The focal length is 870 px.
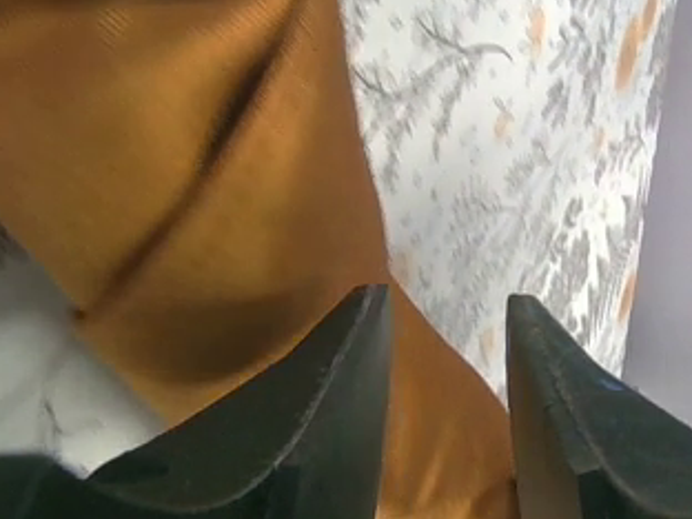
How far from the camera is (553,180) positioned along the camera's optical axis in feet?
1.28

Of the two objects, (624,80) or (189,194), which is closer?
(189,194)

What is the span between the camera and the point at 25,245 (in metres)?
0.12

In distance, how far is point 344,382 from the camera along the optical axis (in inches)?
4.01

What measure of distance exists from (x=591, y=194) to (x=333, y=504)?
39.7 centimetres

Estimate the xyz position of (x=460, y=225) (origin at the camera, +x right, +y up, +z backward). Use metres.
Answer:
(0.040, 0.012, -0.303)

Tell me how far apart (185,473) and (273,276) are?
2.44 inches

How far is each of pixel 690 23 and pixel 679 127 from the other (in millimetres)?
78

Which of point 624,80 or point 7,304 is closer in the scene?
point 7,304

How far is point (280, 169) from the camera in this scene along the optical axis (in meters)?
0.12

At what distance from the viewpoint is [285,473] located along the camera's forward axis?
74mm

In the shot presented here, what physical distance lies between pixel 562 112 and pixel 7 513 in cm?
36.4

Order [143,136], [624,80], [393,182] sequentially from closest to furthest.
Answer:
[143,136]
[393,182]
[624,80]

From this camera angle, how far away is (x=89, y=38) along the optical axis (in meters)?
0.10

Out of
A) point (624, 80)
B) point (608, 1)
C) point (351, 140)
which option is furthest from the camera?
point (624, 80)

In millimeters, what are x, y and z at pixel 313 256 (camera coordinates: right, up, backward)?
(-5, 1, -140)

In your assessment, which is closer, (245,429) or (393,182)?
(245,429)

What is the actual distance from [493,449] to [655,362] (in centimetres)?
53.3

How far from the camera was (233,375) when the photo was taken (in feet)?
0.48

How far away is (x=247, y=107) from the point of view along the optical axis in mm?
115

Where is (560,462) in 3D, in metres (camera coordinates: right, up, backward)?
(0.019, -0.018, -0.077)

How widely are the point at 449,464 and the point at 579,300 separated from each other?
0.950 feet

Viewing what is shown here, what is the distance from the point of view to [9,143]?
108 mm
